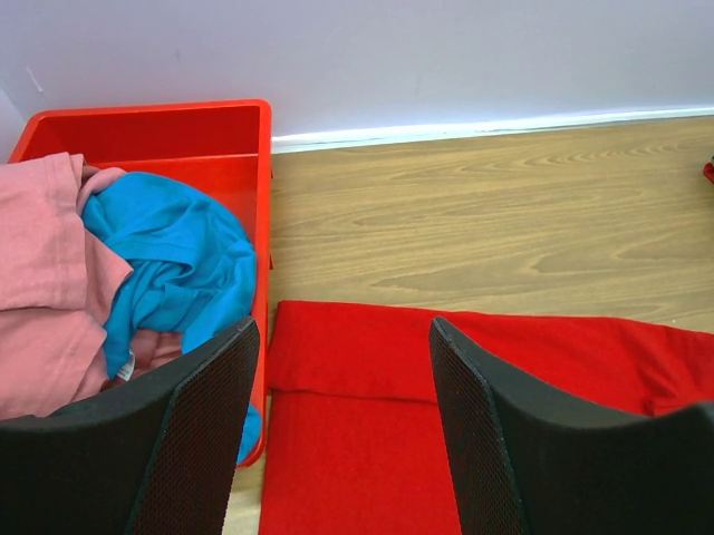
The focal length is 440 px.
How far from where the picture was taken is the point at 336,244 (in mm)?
523

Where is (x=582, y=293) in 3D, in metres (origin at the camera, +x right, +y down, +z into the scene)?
(0.251, 0.023, 0.489)

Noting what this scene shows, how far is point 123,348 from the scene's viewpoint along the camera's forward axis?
1.196 feet

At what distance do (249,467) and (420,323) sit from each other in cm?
21.3

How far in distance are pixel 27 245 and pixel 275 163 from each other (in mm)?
331

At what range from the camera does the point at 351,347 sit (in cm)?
44.2

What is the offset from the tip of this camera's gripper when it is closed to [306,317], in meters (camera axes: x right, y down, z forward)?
(-0.050, 0.028, 0.310)

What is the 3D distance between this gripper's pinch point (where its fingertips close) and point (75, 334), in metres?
0.280

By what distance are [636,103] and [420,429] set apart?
0.616 metres

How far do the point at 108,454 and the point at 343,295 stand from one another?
0.422 meters

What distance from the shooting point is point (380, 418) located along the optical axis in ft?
1.337

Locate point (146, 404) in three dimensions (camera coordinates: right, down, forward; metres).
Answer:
(-0.038, 0.023, 0.077)

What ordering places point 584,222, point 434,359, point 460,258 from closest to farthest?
point 434,359 < point 460,258 < point 584,222

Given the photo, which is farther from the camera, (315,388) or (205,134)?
(205,134)

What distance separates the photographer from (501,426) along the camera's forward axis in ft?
0.246

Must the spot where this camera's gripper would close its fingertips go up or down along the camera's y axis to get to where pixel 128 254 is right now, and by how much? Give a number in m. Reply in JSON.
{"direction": "up", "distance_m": 0.034}

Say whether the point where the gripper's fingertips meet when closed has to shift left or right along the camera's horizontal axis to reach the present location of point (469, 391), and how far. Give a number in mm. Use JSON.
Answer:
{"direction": "right", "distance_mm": 31}

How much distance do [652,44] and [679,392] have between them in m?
0.474

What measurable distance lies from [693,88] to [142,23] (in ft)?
2.563

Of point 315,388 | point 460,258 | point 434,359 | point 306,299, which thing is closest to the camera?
point 434,359

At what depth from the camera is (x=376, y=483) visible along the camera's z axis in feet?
1.237

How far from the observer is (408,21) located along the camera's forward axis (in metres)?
0.526

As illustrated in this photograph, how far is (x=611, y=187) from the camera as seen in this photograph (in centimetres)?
58.5

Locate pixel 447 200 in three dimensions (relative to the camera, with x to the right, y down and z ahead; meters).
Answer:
(0.114, -0.095, 0.568)

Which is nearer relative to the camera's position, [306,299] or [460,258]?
[306,299]

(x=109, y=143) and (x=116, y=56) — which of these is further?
(x=109, y=143)

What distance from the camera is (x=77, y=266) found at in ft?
1.132
